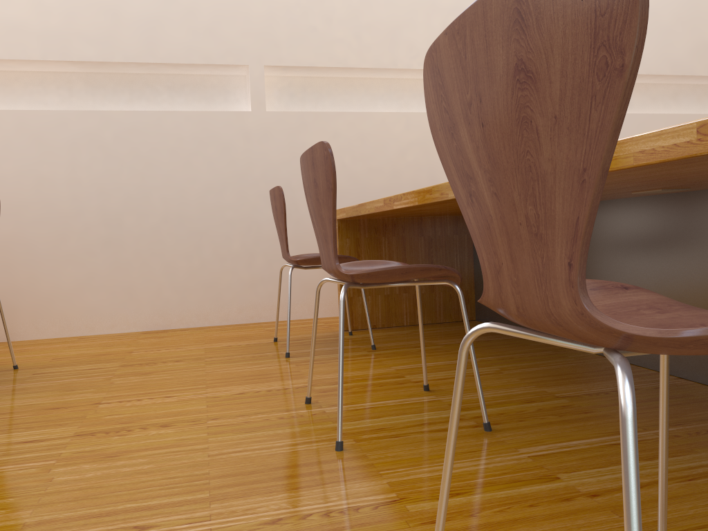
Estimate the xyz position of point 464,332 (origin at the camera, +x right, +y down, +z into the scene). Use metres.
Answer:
(0.52, 0.31, 2.88)

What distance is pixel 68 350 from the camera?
285 centimetres

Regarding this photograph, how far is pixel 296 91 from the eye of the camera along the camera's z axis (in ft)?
12.3

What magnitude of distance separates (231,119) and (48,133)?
3.13ft

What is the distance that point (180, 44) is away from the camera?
3.38m

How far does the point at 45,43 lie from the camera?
3217mm

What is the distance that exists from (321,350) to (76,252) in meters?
1.59

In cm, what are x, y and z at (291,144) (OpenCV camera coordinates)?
(-36, -70, 355)

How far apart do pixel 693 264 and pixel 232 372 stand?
1541mm

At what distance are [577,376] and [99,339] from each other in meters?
2.37

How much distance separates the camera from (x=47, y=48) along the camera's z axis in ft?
10.6

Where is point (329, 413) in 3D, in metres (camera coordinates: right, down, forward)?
(-0.07, 0.40, 1.64)

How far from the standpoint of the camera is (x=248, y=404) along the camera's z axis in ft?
5.83

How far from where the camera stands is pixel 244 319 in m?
3.52

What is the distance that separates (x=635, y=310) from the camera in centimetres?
74

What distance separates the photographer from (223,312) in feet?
11.4

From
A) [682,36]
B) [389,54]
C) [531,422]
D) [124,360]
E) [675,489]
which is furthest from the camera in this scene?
[682,36]

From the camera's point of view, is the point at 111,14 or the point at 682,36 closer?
the point at 111,14

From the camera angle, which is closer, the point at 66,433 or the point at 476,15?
the point at 476,15

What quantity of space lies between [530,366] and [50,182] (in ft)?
8.57

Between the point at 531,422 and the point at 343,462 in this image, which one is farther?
the point at 531,422

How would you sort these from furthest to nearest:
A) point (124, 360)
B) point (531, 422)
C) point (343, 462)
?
point (124, 360) → point (531, 422) → point (343, 462)

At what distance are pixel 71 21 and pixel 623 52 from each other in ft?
11.4
